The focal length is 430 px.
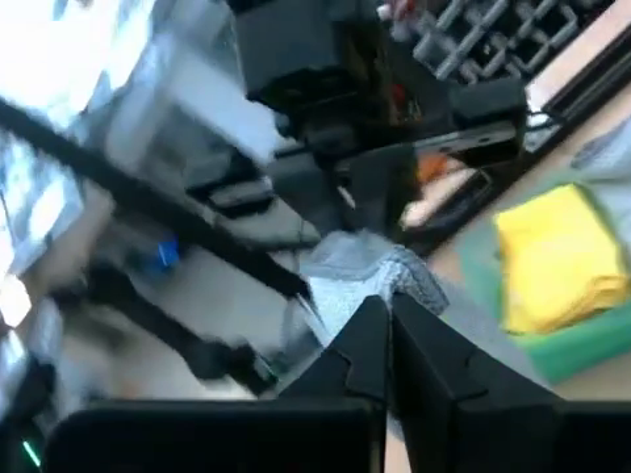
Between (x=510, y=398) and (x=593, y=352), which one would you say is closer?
(x=510, y=398)

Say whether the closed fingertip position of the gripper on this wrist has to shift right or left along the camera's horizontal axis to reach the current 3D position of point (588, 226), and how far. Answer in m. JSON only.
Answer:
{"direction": "right", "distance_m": 0.227}

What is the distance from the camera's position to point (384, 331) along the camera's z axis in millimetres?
81

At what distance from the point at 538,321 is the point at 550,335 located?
16 mm

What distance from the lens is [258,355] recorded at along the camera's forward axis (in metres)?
0.858

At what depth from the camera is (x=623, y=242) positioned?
13.38 inches

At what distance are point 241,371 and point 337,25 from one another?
763 mm

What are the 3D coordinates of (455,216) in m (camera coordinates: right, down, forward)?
(0.202, -0.029, 0.601)

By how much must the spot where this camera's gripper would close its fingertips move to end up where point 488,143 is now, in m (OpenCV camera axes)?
(0.076, -0.069, 0.114)

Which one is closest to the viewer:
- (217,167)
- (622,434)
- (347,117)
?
(622,434)

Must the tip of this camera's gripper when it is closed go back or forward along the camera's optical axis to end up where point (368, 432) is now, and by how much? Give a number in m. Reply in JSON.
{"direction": "back", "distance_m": 0.073}

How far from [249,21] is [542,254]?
33.1cm

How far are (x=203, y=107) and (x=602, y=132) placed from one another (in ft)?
13.302

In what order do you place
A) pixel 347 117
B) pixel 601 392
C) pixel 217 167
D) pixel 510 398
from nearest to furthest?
pixel 510 398, pixel 347 117, pixel 217 167, pixel 601 392

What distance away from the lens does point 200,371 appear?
80.3 cm

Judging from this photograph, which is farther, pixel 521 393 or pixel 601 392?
pixel 601 392

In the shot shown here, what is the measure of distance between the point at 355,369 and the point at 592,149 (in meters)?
0.425

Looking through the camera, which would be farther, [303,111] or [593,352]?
[593,352]

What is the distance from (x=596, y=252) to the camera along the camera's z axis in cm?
33.9

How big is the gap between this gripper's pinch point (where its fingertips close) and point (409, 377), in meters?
0.029

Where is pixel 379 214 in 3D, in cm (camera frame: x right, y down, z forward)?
(3.2, -1.1, 20.9)

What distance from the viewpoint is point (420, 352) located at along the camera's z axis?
2.88 inches

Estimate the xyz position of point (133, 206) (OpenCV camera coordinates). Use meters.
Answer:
(-0.249, -0.040, 0.599)

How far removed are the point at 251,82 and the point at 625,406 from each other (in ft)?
0.586

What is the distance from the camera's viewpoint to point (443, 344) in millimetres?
74

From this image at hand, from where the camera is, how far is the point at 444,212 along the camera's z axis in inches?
24.67

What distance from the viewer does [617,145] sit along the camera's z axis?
14.46 inches
